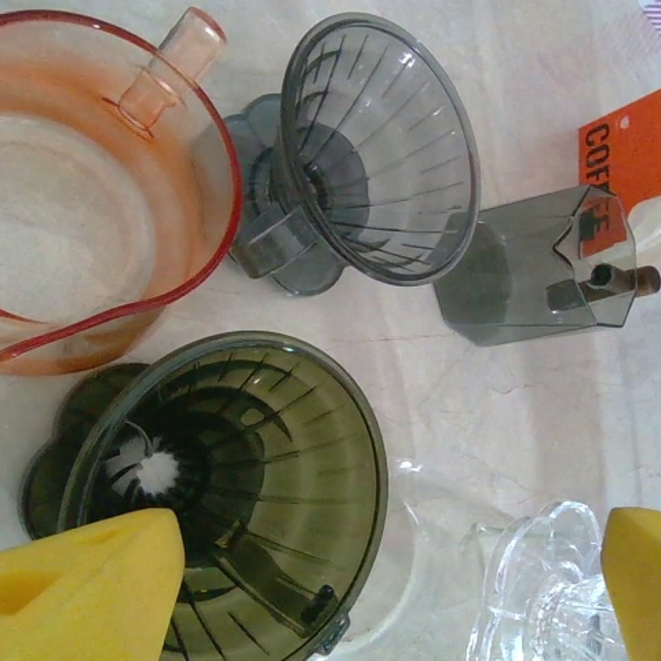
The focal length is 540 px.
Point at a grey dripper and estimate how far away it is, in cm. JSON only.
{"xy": [382, 145], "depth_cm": 25.7}
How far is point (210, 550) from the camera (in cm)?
20.0
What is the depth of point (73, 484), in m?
0.130
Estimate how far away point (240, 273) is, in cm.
25.3
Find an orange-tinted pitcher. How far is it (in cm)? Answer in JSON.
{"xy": [79, 179], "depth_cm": 20.7}
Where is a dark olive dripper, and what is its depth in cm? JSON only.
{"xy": [230, 475], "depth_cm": 21.9}
